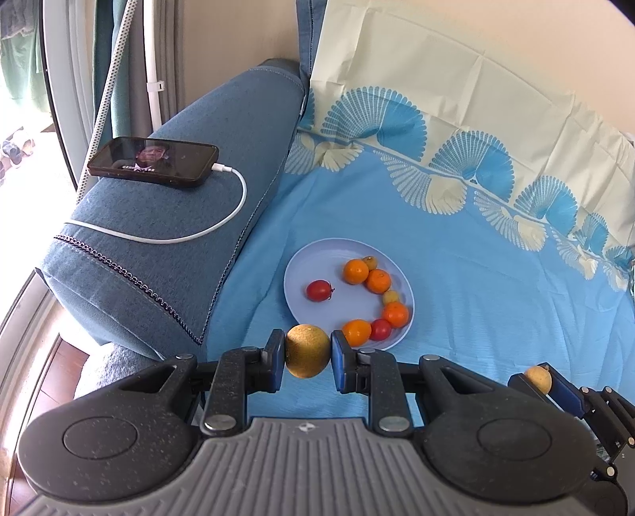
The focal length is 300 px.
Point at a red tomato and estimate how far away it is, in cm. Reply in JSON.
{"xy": [318, 291], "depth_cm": 39.2}
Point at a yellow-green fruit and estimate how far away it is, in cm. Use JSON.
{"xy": [307, 346], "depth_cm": 12.7}
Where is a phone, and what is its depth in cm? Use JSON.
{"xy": [151, 160], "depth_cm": 28.1}
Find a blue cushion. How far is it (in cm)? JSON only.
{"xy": [248, 117], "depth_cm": 42.8}
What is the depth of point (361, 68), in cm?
55.0
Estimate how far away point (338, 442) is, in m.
0.055
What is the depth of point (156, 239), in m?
0.245
